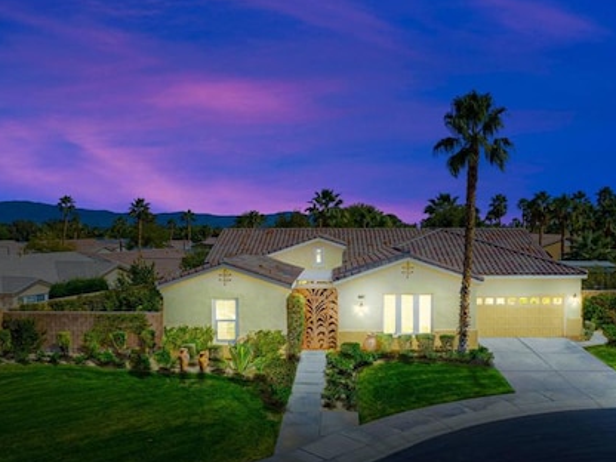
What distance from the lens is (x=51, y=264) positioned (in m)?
53.3

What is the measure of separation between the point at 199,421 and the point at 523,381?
36.5 ft

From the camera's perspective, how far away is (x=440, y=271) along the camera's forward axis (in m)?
24.1

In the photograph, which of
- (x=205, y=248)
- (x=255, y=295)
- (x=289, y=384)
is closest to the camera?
(x=289, y=384)

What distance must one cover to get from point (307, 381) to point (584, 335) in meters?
14.9

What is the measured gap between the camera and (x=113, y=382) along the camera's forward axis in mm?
18870

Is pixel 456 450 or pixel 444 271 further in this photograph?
pixel 444 271

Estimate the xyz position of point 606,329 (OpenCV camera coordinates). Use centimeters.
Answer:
(1431, 474, 2498)

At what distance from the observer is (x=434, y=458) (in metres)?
12.3

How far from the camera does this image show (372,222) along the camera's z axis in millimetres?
57708

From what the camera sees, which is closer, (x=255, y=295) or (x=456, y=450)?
(x=456, y=450)

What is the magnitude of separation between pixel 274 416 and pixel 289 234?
80.9 feet

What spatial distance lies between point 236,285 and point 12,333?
9178 millimetres

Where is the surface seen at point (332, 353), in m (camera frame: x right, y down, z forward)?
(1.06, 5.14, 22.83)

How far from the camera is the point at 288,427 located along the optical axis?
47.9 ft

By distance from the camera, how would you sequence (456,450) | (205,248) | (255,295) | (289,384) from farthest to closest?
(205,248) > (255,295) > (289,384) > (456,450)

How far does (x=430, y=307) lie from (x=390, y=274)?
2.38 meters

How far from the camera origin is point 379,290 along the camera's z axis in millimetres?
24315

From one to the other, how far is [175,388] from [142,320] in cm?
613

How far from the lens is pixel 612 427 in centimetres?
1394

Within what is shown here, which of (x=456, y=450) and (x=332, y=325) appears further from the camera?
(x=332, y=325)

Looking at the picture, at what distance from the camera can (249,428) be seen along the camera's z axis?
47.2ft

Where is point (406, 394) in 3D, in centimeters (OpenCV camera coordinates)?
(320, 529, 1735)
